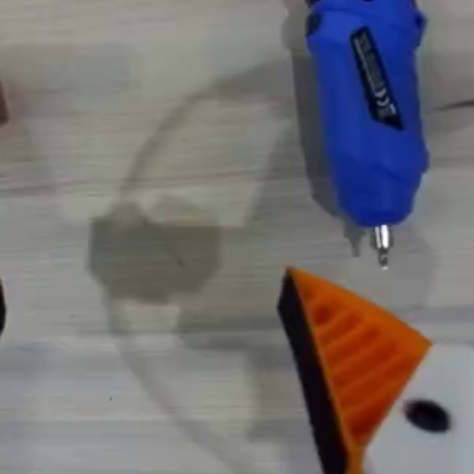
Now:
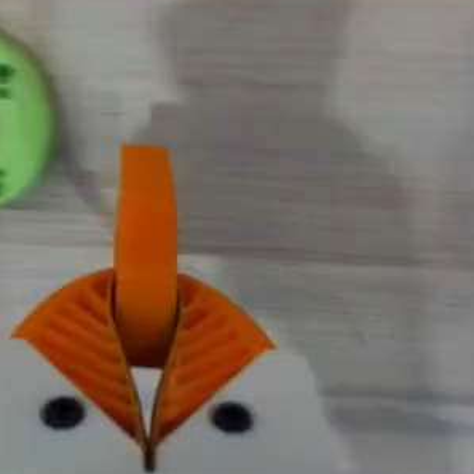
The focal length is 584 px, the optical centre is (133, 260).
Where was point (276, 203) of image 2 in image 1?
[78, 137]
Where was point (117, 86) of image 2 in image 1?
out of view
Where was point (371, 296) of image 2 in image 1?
[182, 218]
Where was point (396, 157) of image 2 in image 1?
[168, 80]
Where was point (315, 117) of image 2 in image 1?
[92, 54]
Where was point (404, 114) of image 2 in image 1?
[164, 41]
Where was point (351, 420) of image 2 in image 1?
[199, 360]
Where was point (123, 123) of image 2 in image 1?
out of view
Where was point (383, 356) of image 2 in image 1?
[211, 282]
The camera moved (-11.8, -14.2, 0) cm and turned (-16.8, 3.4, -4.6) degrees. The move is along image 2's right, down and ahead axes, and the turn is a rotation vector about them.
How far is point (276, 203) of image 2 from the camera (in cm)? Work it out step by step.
Same point in image 1: (78, 137)
Lens distortion: small
Corrected for the turn = (78, 137) rotated by (16.8, -3.4, 4.6) degrees = (53, -68)
Parallax in y = -68 − 203 = -271 px
Pixels from centre = -68 − 260 = -328 px
Depth = (focal length × move down − pixels from centre × move ahead) ÷ parallax = (584 × (-14.2) − (-328) × 0) ÷ (-271) = (-8292.8 − 0) ÷ (-271) = -8292.8 ÷ (-271) = 30.6 cm
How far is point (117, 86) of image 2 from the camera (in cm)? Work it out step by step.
Same point in image 1: out of view, so can't triangulate
Depth ≈ 28.6 cm
